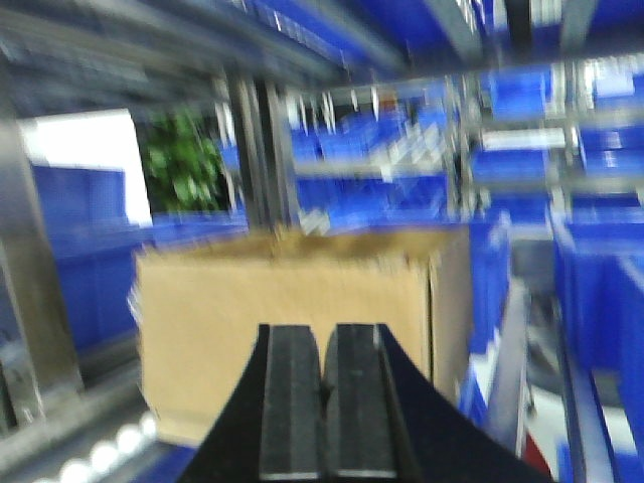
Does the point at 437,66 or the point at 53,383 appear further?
the point at 437,66

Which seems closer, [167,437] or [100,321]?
[167,437]

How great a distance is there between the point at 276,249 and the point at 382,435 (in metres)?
0.68

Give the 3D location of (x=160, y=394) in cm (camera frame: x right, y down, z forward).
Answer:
(-16.6, 17.5, 51.5)

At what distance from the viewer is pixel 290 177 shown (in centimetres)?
100.4

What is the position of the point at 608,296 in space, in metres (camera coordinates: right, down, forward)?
(0.380, 0.093, 0.663)

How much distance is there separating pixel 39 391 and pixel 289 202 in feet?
1.88

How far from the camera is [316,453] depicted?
0.08 m

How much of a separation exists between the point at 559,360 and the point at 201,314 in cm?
52.6

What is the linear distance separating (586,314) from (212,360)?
0.51 m

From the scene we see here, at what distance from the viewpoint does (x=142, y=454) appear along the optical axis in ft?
1.76

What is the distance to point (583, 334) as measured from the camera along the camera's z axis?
694 millimetres

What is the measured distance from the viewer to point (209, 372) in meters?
0.49

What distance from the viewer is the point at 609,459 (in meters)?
0.50

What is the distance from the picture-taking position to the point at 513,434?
49.4 centimetres

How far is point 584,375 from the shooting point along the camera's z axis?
2.176 ft

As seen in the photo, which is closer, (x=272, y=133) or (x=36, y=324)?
(x=36, y=324)

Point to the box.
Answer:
(283, 318)
